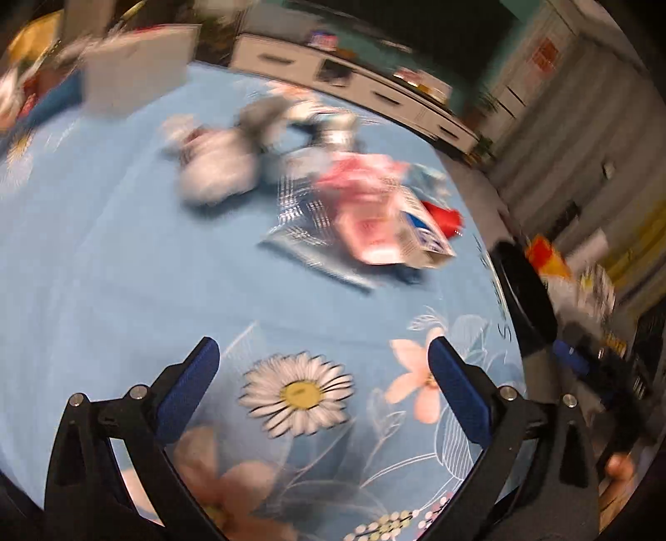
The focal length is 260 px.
Would you say the pink wrapper seen at (366, 196) sits under 0.3m away from the camera? True or false?
=> True
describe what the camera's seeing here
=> An open gripper over a flower-print table covering, with a blurry pile of wrappers and plastic packaging further back and a living room behind.
How far away from the viewer does the blue flowered tablecloth seen at (104, 258) sit? I need it in m. Answer in a sentence.
=> The camera sees the blue flowered tablecloth seen at (104, 258) at a depth of 0.145m.
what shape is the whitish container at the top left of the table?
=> boxy, roughly rectangular
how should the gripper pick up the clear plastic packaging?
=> pinch gently, it's thin and crumples
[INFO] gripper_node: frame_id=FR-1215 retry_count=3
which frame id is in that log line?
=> FR-1215
